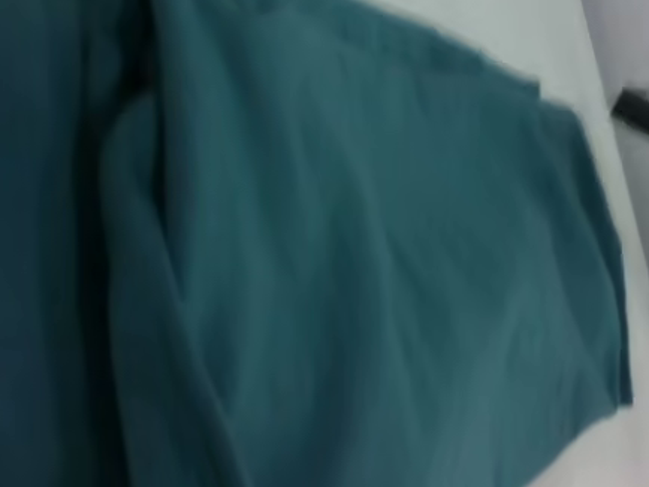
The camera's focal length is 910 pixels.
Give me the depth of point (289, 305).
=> Around 0.242 m.
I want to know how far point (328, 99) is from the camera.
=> Around 0.303 m.
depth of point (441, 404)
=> Around 0.309 m.
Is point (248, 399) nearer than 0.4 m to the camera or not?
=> Yes.
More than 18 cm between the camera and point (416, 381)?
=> Yes.
